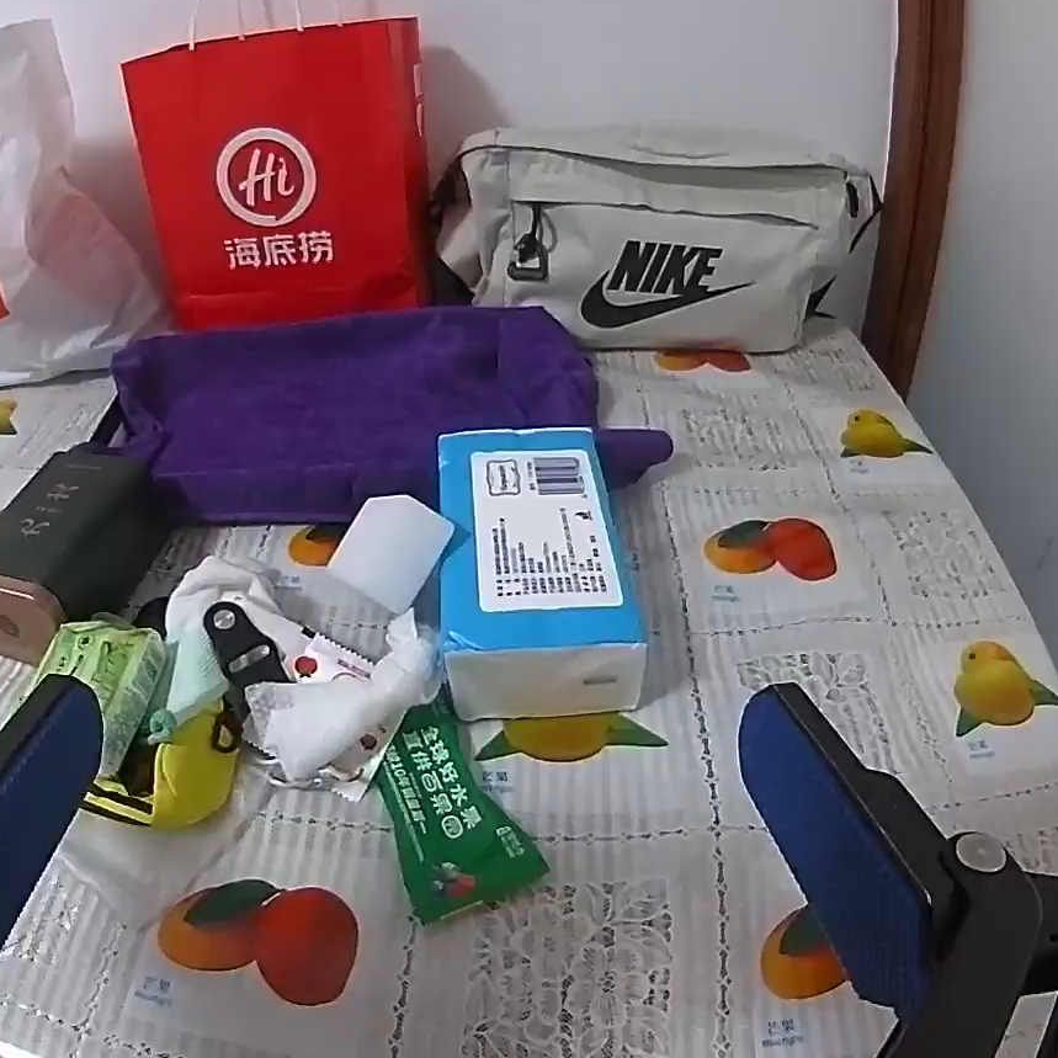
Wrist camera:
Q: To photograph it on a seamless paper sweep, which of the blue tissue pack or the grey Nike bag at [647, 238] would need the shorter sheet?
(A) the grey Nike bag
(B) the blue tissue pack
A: (B)
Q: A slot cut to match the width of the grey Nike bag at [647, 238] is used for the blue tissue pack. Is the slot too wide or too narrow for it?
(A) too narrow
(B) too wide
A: (B)
